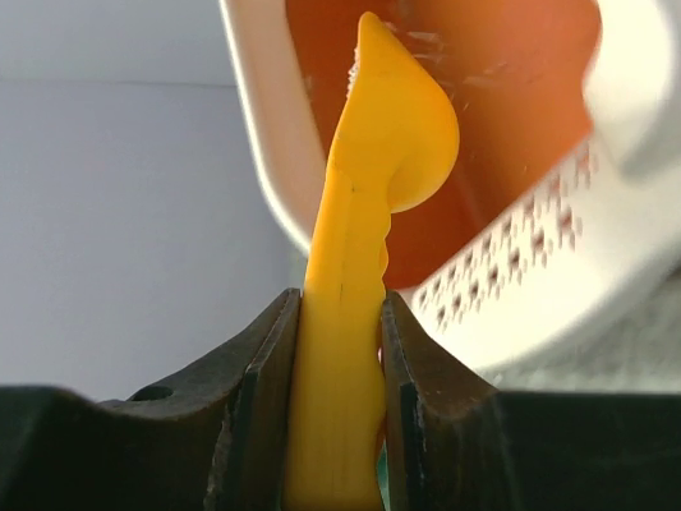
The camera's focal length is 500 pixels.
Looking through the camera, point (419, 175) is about eighteen centimetres away.
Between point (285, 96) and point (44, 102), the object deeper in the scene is point (44, 102).
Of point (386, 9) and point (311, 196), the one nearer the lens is point (311, 196).
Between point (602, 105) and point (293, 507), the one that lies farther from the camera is point (602, 105).
